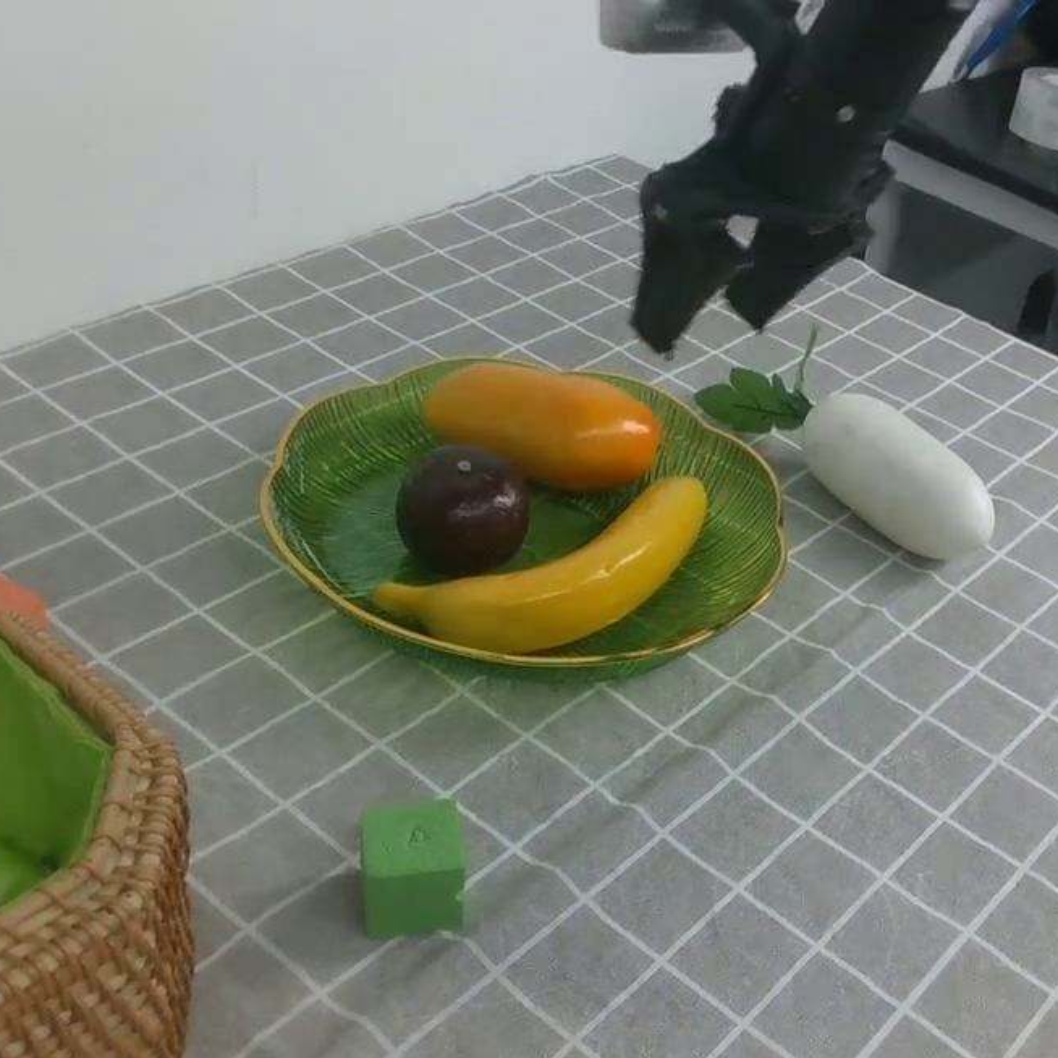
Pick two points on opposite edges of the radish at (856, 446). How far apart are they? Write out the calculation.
Physical size ≈ 5.5 cm
Opposite edges: (828, 489), (886, 404)
Apparent size = √((886 - 828)² + (489 - 404)²) = 103 px
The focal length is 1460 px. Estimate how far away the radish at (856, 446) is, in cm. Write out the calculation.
Distance from the camera = focal length × physical size / apparent size = 1460 × 5.5 / 103 = 78.0 cm
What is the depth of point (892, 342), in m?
0.981
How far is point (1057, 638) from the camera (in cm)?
73.8
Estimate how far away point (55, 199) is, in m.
0.767
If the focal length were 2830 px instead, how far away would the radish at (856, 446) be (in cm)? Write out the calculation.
Distance from the camera = focal length × physical size / apparent size = 2830 × 5.5 / 103 = 151.1 cm
